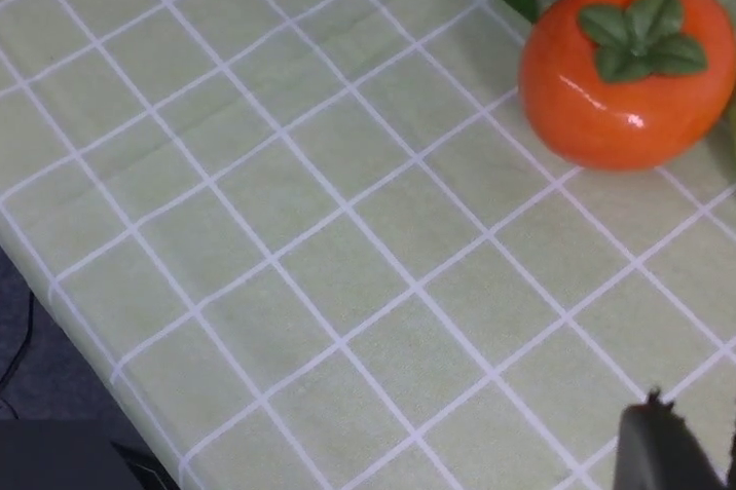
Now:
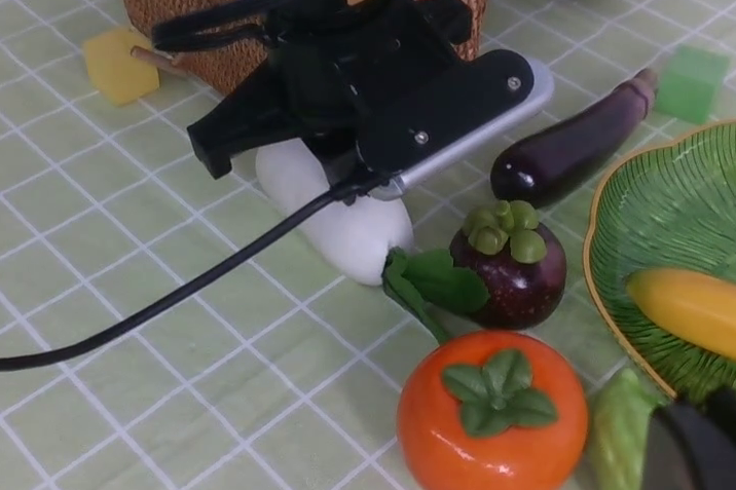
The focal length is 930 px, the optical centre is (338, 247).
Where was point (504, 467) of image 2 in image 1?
[637, 118]
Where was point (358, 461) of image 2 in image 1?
[470, 112]
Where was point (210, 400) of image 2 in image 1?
[315, 40]
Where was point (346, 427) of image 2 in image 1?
[461, 76]
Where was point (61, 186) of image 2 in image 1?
out of view
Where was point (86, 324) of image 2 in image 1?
out of view
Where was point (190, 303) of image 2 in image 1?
out of view
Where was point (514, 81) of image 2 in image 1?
moved
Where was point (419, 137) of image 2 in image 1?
moved
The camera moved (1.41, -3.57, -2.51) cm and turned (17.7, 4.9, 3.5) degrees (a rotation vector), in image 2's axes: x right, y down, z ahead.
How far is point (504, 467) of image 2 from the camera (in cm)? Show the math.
Match in image 1: (637, 118)
Lens distortion: small
Without the rotation = (637, 118) rotated by (-17.7, -4.9, -3.5) degrees = (552, 392)
Parallax in y = 392 − 467 = -75 px
Pixels from centre = 392 − 247 = 145 px
Depth = (focal length × move down − pixels from centre × move ahead) / parallax = (930 × (-3.57) − 145 × (-2.51)) / (-75) = (-3320.1 − (-363.95)) / (-75) = -2956.15 / (-75) = 39.4 cm
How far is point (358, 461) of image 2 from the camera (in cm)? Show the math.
Match in image 1: (470, 112)
Lens distortion: small
Without the rotation = (470, 112) rotated by (-17.7, -4.9, -3.5) degrees = (390, 396)
Parallax in y = 396 − 461 = -65 px
Pixels from centre = 396 − 247 = 149 px
Depth = (focal length × move down − pixels from centre × move ahead) / parallax = (930 × (-3.57) − 149 × (-2.51)) / (-65) = (-3320.1 − (-373.99)) / (-65) = -2946.11 / (-65) = 45.3 cm
